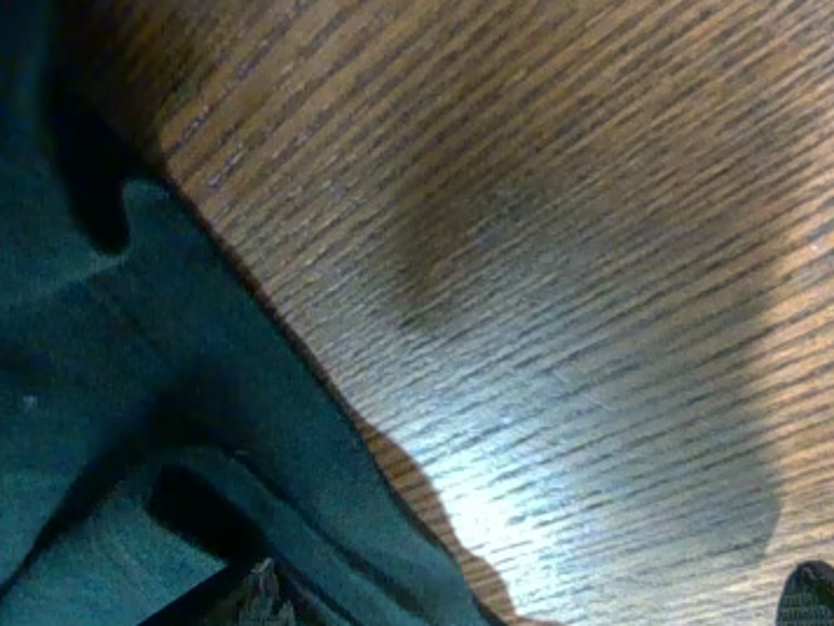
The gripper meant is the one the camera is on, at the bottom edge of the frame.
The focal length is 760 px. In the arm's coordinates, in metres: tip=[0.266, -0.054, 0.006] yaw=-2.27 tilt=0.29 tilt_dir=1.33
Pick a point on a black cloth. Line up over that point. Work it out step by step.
Black cloth: pixel (50, 380)
Where the gripper would land: (560, 500)
Error right in the image ≈ -0.080 m
Error up in the image ≈ 0.010 m
Image right, in the arm's axes = (cos(yaw), sin(yaw)) = (cos(-2.27), sin(-2.27)) = (-0.644, -0.765)
Image up, in the arm's axes = (-sin(yaw), cos(yaw)) = (0.765, -0.644)
Move = error right × image right + error up × image up = -0.080 × (-0.644, -0.765) + 0.010 × (0.765, -0.644) = (0.059, 0.055) m
Goal = tip + move = (0.266, -0.054) + (0.059, 0.055) = (0.325, 0.001) m
Distance to move = √(0.059² + 0.055²) = 0.081 m
Lined up to begin with (within 0.02 m)? 0.081 ≥ 0.02, so no
